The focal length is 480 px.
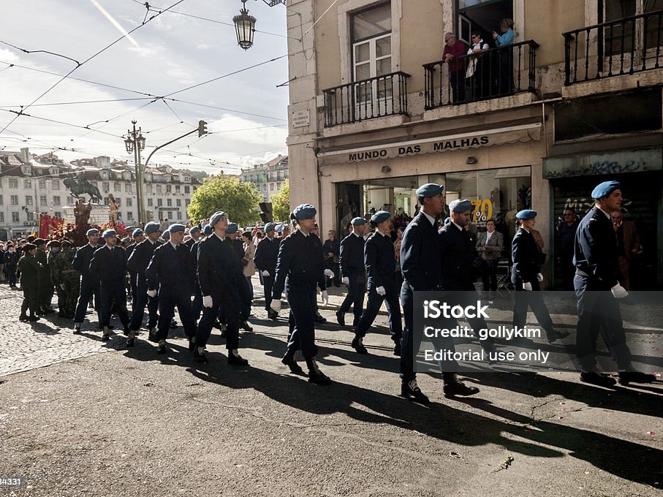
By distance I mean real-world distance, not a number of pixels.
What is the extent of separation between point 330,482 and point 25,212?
93.1 metres

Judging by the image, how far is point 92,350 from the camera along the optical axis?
737 cm

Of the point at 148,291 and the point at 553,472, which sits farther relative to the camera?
the point at 148,291

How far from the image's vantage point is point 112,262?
836cm

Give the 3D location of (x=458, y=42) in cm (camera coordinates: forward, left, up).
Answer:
(1217, -323, 522)

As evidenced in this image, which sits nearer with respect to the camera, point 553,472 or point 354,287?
point 553,472

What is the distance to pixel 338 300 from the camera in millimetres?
11499

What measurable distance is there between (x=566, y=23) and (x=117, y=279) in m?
11.0

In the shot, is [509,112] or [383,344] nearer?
[383,344]

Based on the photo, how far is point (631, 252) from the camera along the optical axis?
7928 millimetres

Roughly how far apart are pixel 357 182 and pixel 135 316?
29.0ft

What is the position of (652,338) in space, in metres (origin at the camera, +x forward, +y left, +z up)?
(6.62, -4.46, -1.24)

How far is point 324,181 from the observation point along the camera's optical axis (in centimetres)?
1552

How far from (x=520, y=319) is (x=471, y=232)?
587 centimetres

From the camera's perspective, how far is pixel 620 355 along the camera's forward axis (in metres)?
4.96

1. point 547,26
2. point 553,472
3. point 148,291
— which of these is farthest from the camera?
point 547,26

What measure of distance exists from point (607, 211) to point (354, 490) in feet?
12.7

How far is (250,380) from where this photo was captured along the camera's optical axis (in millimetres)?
5462

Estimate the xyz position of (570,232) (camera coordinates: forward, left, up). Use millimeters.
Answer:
(9092, -4547, 313)

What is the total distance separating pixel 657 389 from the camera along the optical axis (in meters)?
4.55

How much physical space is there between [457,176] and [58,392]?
10419mm

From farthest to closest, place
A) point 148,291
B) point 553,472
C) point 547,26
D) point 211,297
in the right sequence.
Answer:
point 547,26 > point 148,291 > point 211,297 > point 553,472

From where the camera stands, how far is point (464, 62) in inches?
480
